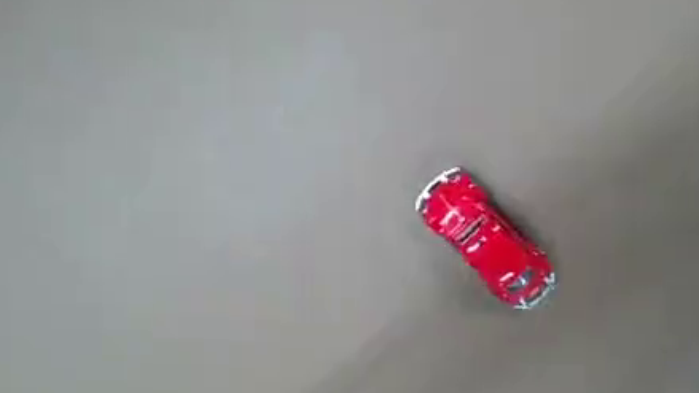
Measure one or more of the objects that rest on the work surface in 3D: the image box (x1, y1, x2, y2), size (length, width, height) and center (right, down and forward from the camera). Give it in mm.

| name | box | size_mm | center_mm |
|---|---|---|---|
| red toy car | [416, 167, 556, 309] | [115, 44, 32] | [99, 31, 433] |

